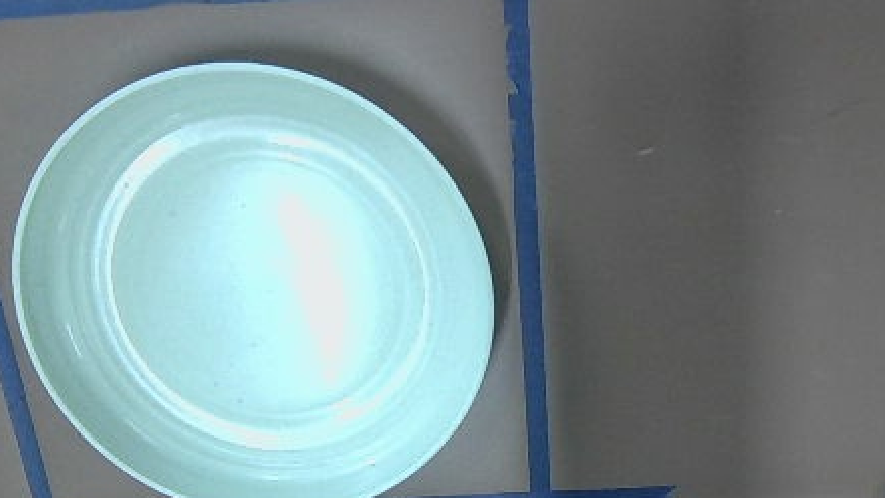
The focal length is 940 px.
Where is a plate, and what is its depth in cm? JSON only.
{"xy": [250, 273], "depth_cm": 40.3}
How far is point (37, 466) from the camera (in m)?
0.44
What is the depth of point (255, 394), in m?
0.42
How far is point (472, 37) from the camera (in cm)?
37.5
